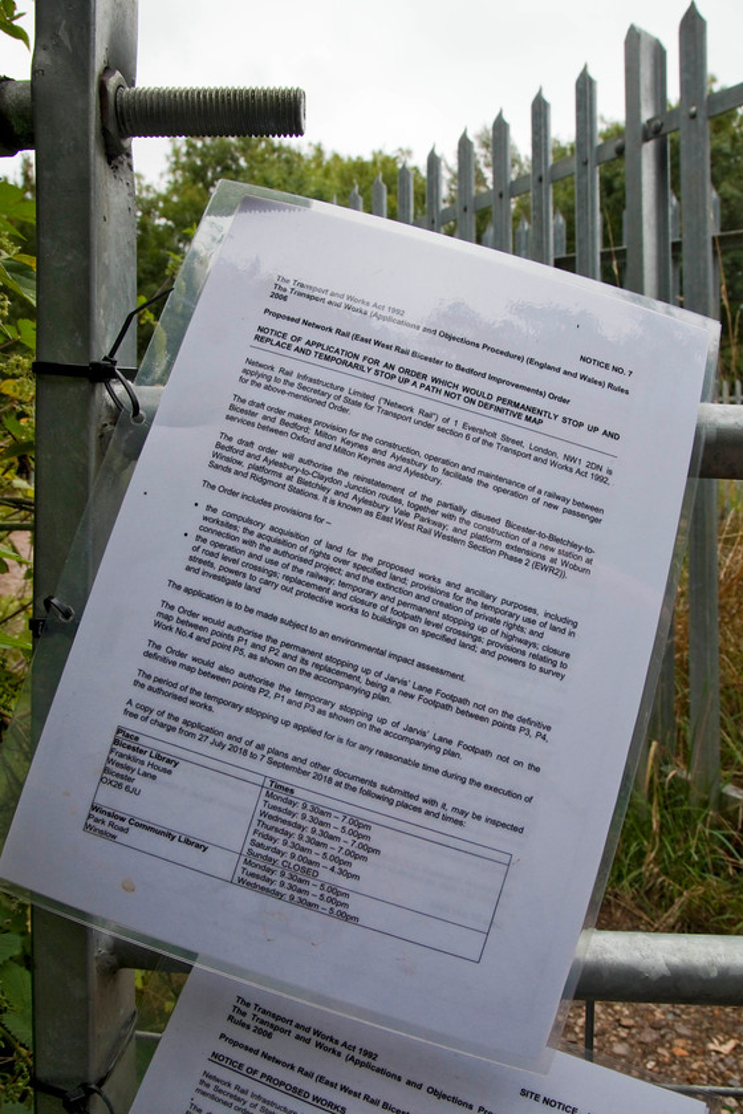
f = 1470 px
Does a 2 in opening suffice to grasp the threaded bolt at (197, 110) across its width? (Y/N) Y
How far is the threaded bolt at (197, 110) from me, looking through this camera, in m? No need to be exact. About 0.60 m from the camera.
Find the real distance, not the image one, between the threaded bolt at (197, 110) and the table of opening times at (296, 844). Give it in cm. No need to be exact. Roughly 30 cm in a straight line.
